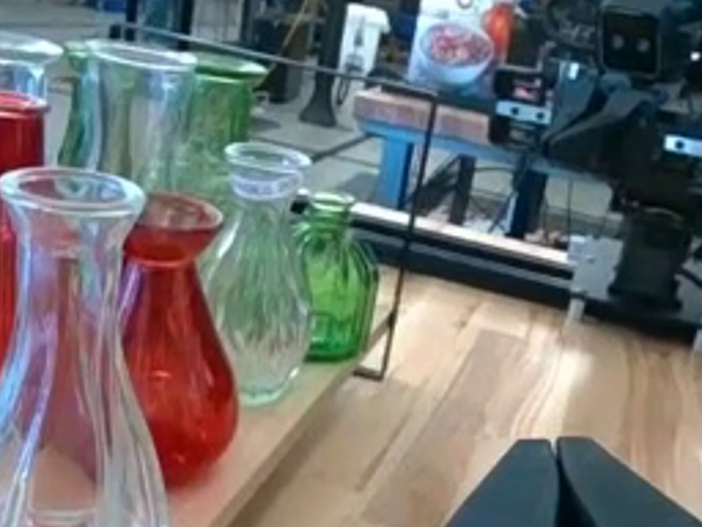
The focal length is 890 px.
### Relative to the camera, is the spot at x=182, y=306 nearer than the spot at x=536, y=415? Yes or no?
yes

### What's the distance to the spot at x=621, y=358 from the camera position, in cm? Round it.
about 66 centimeters

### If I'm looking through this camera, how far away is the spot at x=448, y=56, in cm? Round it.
about 201 centimeters

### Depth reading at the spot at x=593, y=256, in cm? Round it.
about 77 centimeters

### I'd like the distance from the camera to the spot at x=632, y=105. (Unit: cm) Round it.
about 55 centimeters

